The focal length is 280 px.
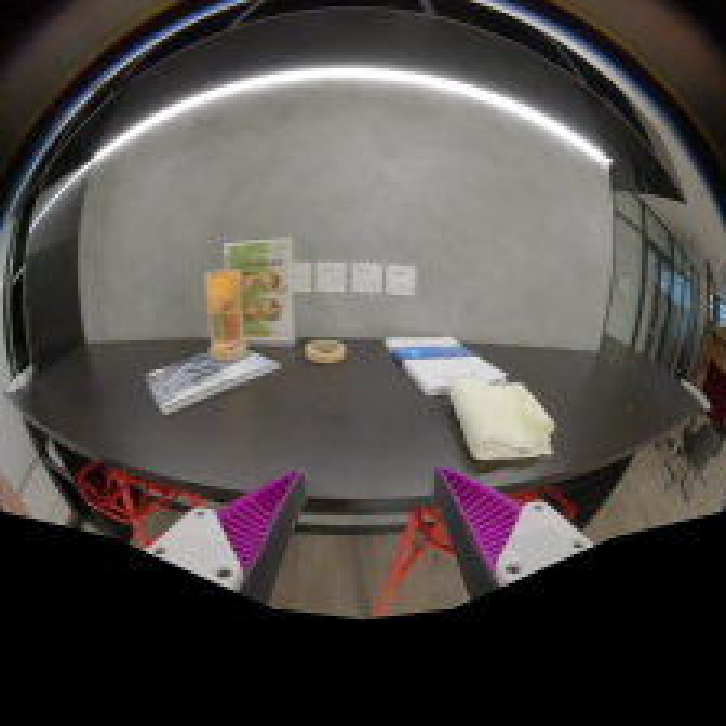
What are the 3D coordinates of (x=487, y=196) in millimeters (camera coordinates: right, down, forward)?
(393, -525, 719)

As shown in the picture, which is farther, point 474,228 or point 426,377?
point 474,228

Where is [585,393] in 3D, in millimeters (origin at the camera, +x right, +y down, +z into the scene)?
(590, 84, 578)

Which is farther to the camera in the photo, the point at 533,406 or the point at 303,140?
the point at 303,140

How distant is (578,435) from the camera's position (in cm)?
42.3

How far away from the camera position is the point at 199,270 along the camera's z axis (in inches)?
29.90

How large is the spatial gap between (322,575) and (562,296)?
1.56 metres

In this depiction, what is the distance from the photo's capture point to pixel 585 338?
92.1cm

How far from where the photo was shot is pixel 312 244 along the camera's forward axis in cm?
76.0

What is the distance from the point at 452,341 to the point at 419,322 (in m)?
0.12

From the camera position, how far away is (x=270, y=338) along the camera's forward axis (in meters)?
0.81

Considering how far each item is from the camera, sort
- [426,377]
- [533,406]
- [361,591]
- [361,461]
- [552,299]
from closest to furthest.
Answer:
[361,461]
[533,406]
[426,377]
[552,299]
[361,591]

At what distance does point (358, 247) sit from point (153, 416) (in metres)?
0.68

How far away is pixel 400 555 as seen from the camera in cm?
67.8

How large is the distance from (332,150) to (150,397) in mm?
811

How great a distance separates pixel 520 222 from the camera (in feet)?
2.46

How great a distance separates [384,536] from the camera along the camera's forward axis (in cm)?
126.5

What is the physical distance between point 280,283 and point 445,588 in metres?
1.42

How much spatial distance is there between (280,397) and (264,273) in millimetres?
382

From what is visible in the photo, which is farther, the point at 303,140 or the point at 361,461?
the point at 303,140

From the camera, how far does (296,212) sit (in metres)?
0.72

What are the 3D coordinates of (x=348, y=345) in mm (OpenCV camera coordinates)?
(-44, -50, 829)

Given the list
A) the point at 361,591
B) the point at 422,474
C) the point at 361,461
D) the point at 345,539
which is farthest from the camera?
the point at 345,539
